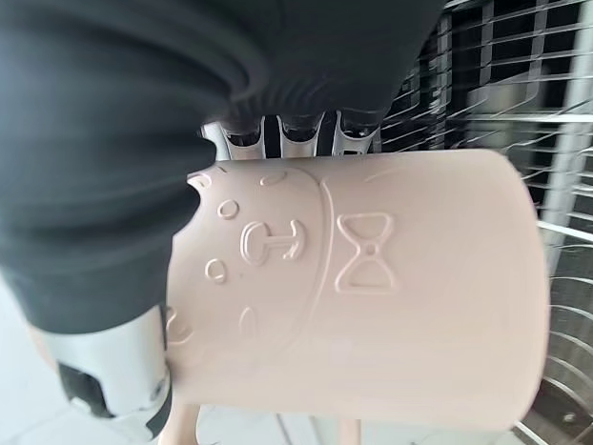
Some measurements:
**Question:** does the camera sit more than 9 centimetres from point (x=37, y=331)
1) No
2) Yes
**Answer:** 1

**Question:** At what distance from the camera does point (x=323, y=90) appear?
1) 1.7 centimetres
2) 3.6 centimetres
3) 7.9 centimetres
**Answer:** 3

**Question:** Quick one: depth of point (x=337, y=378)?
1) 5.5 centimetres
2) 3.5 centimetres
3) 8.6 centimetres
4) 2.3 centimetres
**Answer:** 3

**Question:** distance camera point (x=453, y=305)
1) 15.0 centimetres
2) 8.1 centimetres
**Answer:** 2

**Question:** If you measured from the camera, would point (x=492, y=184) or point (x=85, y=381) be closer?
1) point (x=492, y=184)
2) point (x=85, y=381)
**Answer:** 2

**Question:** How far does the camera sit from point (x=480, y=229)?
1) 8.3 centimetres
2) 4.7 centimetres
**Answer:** 1

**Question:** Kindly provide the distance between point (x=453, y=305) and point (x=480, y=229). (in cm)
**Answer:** 2.2 centimetres

